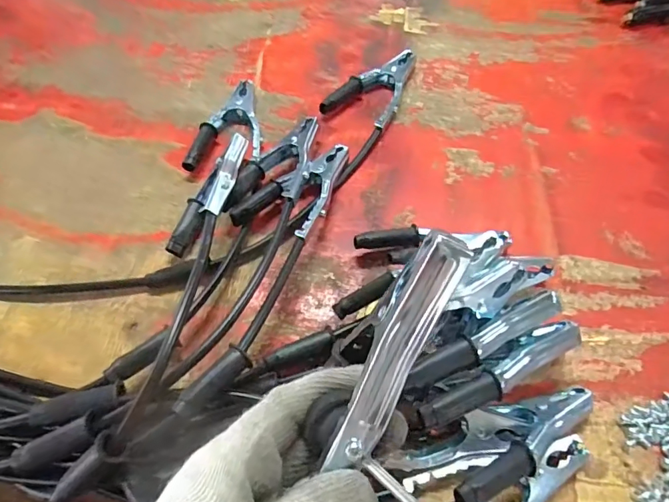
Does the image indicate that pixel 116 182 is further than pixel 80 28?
No

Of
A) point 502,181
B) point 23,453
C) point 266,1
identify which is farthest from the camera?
point 266,1

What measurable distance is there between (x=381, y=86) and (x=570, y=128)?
0.763 ft

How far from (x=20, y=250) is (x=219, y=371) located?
28.7cm

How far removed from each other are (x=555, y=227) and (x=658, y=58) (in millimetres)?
303

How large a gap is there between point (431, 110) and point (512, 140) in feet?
0.339

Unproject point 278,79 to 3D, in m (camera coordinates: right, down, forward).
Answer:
(-0.073, -0.225, 0.613)

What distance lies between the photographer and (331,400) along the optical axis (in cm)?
21.2

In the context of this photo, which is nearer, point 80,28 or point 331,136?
point 331,136

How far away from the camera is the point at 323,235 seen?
477 mm

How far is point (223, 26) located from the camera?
66.4 cm

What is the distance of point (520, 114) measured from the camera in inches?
22.21

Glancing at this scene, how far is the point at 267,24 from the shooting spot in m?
0.665

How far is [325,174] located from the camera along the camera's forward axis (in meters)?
0.487

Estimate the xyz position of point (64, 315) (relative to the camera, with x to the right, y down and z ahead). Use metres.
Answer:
(-0.253, 0.060, 0.437)

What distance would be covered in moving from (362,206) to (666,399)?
317 mm

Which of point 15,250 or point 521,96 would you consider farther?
point 521,96

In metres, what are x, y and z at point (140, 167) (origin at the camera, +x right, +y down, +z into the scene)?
(-0.218, -0.094, 0.524)

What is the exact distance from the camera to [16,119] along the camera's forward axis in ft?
1.890

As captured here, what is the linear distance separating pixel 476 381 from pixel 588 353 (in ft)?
0.470

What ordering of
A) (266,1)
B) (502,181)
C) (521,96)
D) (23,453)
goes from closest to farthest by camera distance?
(23,453) → (502,181) → (521,96) → (266,1)

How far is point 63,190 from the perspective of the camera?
0.505 meters

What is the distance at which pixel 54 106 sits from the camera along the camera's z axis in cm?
60.3
